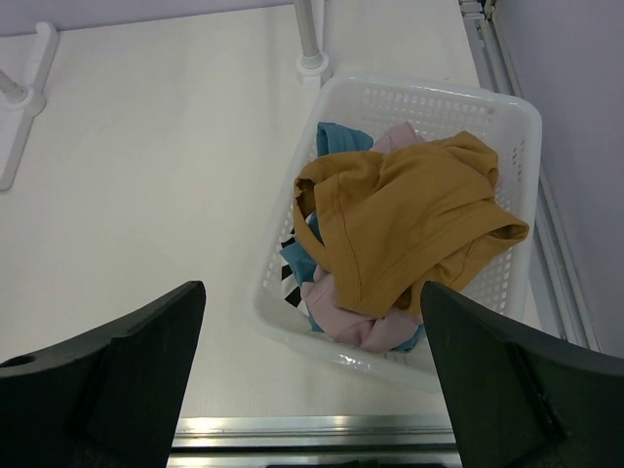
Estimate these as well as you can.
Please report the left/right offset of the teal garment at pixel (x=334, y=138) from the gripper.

2.4 cm right

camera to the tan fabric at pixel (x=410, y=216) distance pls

around 33.6 cm

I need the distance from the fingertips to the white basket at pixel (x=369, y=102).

around 40.8 cm

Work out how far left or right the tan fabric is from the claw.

8.6 cm right

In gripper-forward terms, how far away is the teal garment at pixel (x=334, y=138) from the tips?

around 27.3 cm

